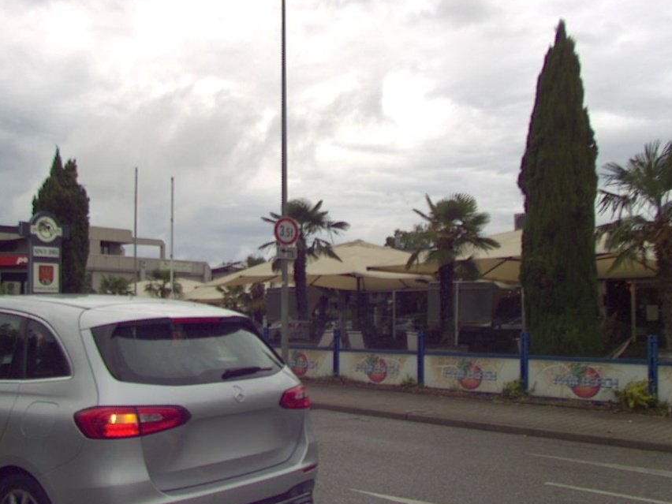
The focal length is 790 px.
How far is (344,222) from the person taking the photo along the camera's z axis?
18.0 meters

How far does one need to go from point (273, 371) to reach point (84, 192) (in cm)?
2630

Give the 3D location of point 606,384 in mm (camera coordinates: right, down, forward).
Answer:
(4148, 2013, 12748)

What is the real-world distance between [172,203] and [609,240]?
11.1 meters

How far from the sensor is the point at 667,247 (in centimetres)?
1326

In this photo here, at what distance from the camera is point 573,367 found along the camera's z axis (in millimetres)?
13129

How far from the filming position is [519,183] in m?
15.4

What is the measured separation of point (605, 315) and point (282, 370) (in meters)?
11.6

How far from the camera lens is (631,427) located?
10999 mm

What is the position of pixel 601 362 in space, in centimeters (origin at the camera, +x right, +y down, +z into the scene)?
(410, 170, 1285)

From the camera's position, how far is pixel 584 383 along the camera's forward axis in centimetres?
1299

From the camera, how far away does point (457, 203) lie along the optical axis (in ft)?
51.2

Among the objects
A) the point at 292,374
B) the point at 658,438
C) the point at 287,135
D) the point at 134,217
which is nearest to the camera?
the point at 292,374

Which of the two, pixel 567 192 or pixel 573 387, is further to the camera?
pixel 567 192

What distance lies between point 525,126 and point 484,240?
7.22 feet

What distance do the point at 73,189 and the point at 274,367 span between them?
26.1 m

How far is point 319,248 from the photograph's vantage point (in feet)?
61.0

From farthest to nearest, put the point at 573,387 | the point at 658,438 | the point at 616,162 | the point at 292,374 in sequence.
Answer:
1. the point at 616,162
2. the point at 573,387
3. the point at 658,438
4. the point at 292,374

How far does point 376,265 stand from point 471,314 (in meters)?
5.12

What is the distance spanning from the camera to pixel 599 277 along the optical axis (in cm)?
1503

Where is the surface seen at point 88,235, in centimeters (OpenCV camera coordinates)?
(-939, -61, 2903)

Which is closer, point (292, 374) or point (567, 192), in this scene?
point (292, 374)

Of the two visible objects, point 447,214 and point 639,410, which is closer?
point 639,410
